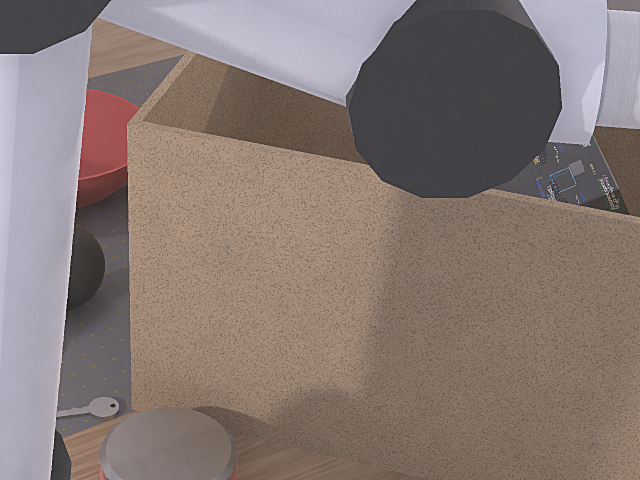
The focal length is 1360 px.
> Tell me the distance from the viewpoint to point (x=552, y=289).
78.1 centimetres
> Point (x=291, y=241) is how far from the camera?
81.2 centimetres
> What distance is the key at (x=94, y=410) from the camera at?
91.2 centimetres
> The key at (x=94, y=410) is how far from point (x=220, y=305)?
12.9 centimetres
